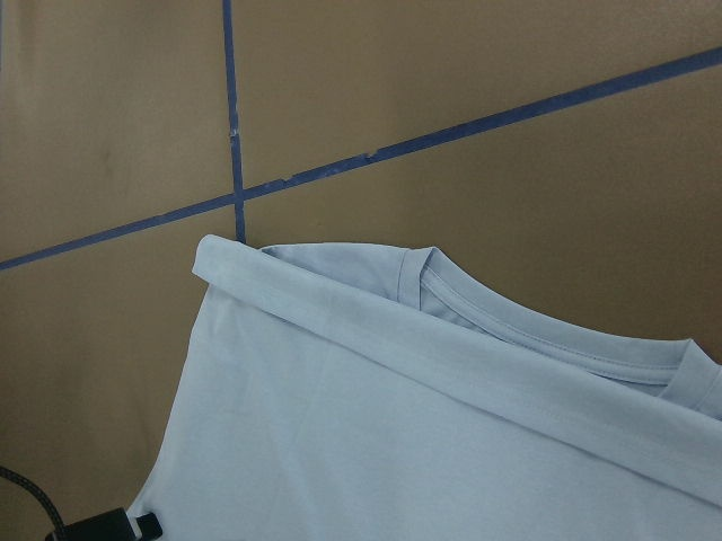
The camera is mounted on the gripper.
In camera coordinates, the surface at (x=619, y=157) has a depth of 317 mm.
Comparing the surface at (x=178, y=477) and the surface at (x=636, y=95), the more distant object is the surface at (x=178, y=477).
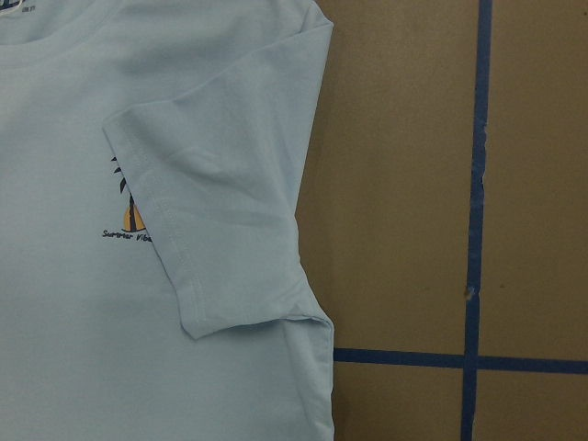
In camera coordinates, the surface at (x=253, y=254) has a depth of 319 mm.
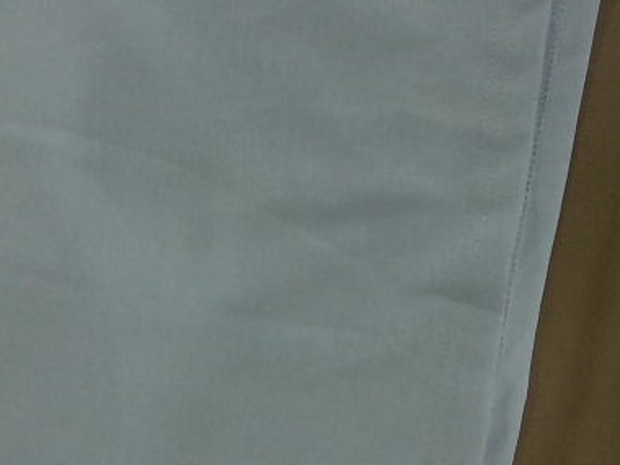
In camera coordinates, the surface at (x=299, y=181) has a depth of 284 mm.
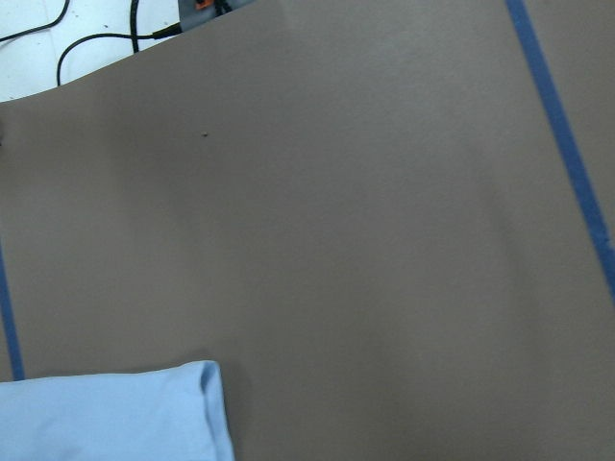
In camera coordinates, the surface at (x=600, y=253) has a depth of 255 mm.
